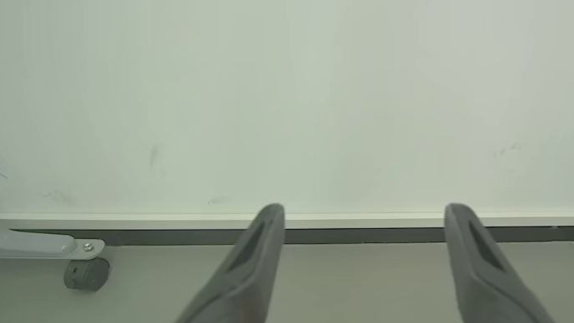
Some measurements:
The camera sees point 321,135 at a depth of 645mm.
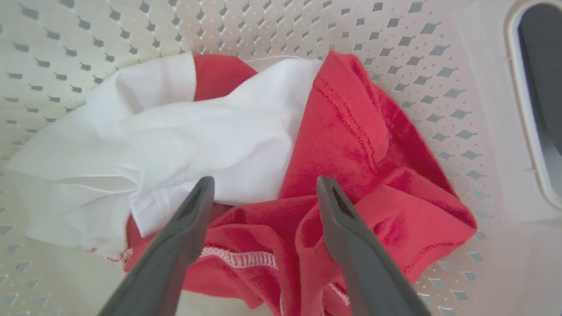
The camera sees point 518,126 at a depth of 135mm.
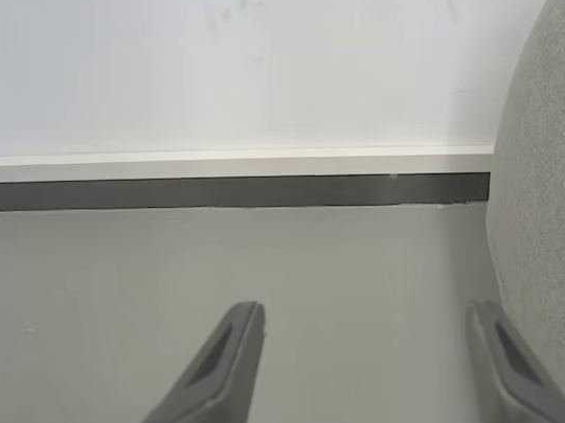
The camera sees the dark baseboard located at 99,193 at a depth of 615mm.
